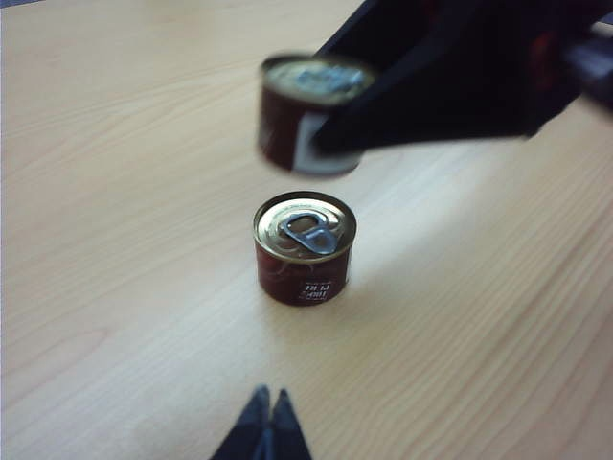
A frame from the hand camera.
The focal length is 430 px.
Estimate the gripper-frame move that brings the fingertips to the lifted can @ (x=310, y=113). Right by 0.7 centimeters; up by 3.5 centimeters; forward by 11.4 centimeters.
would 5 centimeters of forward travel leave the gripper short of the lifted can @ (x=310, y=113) Yes.
